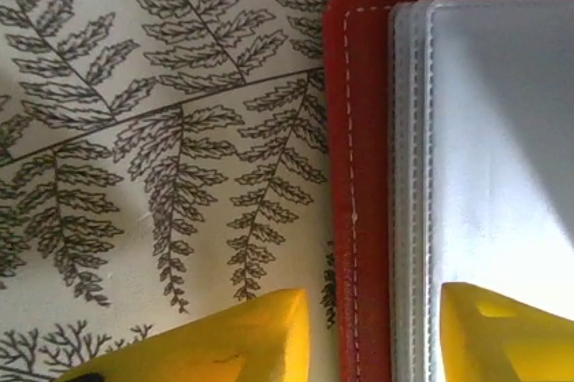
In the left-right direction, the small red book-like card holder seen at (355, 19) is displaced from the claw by 4 millimeters to the left.
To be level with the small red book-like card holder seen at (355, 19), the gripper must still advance 22 millimeters.
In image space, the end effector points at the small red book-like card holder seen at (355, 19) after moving up.
